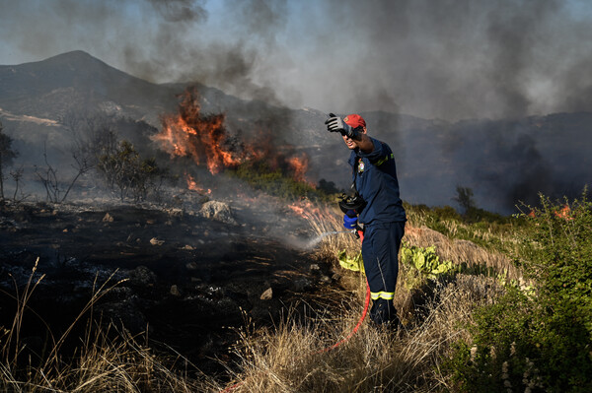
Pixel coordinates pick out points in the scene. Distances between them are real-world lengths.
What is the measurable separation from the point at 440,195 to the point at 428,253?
48.7 m

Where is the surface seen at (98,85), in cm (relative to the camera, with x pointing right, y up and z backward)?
(-3105, 1750, -4772)

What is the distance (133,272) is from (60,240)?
2549 millimetres

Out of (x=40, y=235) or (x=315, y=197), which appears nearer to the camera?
(x=40, y=235)

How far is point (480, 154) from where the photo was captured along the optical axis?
186 ft

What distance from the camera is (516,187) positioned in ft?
145

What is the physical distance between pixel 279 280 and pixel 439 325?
11.0ft

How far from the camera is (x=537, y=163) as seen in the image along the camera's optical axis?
46.2 m

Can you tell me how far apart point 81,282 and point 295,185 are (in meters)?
12.3

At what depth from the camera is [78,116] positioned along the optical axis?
2995 centimetres

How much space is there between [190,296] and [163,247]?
2.68 metres

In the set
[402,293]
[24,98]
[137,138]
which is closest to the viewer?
[402,293]

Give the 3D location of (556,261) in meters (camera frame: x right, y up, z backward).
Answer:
(1.60, -0.40, -1.87)

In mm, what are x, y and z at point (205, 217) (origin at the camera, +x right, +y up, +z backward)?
(-3213, -737, -10820)

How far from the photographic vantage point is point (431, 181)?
51.8 m

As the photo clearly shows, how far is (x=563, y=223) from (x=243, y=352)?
3.27 meters

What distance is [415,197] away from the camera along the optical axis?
1889 inches

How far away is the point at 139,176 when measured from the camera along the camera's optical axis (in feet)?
40.4

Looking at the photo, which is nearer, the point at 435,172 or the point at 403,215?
the point at 403,215

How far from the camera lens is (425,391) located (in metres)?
2.16

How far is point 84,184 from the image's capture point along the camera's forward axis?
15914mm

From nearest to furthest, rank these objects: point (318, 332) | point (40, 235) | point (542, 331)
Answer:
point (542, 331) → point (318, 332) → point (40, 235)

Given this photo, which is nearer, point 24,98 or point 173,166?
point 173,166
